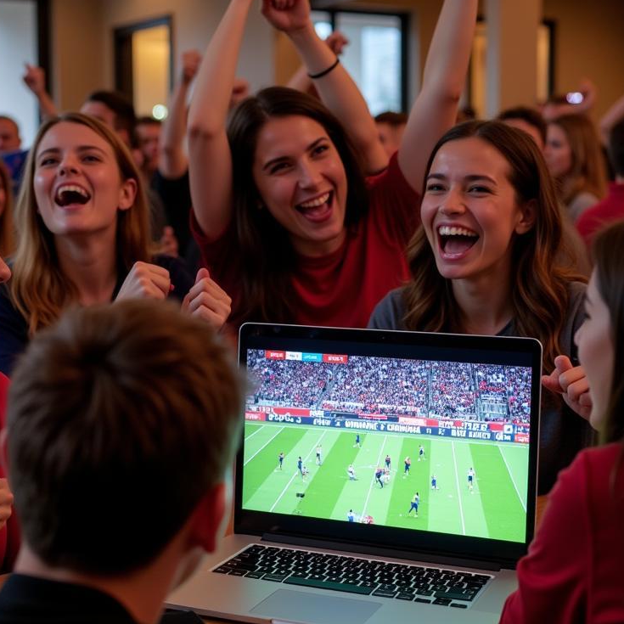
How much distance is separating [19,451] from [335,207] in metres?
2.04

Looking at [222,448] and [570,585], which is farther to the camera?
[570,585]

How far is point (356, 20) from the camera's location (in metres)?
7.75

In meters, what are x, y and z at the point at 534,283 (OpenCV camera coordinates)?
(0.48, -0.06, 2.28)

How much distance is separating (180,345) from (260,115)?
2023 mm

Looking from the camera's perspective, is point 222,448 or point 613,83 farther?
point 613,83

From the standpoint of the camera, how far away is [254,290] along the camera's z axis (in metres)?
2.81

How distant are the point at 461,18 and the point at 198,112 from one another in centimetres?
72

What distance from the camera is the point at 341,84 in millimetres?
3064

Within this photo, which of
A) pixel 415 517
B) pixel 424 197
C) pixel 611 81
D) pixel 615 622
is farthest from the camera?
pixel 611 81

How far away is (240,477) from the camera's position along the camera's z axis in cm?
175

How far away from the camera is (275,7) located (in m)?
3.02

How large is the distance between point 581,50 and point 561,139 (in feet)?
15.0

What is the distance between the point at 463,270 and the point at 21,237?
1.38 m

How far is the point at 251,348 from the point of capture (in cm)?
180

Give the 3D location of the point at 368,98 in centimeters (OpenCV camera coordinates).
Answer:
(45, -168, 832)

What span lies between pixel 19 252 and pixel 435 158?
1.27 m

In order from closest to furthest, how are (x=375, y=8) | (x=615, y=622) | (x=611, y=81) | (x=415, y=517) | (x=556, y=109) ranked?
(x=615, y=622) < (x=415, y=517) < (x=556, y=109) < (x=375, y=8) < (x=611, y=81)

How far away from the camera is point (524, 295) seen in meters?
2.27

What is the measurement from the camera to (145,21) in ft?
28.1

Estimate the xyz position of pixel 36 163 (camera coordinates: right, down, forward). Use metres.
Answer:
(-0.80, -0.43, 3.05)

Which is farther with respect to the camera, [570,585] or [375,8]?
[375,8]

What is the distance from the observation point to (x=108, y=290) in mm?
3028
